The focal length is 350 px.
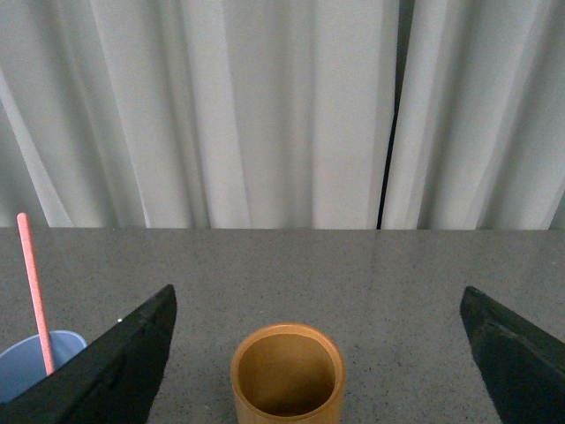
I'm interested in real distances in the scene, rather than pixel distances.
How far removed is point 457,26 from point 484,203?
0.31m

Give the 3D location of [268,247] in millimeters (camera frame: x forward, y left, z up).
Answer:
(598, 24, -53)

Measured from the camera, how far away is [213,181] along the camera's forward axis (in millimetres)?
620

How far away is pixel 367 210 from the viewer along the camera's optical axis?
632 millimetres

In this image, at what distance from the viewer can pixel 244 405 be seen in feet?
0.77

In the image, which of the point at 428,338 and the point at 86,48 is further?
the point at 86,48

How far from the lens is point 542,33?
492mm

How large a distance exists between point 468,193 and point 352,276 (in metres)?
0.27

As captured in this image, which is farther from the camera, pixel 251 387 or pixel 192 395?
pixel 192 395

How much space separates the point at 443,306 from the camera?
18.70 inches

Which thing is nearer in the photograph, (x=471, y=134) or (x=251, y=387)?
(x=251, y=387)

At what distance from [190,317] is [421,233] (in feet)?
1.37

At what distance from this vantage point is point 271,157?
598mm

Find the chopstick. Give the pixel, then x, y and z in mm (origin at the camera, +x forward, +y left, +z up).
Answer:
(34, 286), at (298, 212, -60)

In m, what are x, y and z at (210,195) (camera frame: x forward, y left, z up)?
(0.642, 0.132, 0.039)

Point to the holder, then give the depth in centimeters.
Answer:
(289, 375), 30.8 centimeters

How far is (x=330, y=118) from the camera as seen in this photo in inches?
21.53

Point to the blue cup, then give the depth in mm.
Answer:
(35, 360), 308 mm

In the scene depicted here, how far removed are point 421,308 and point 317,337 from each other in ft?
0.82

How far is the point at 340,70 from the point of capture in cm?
50.8
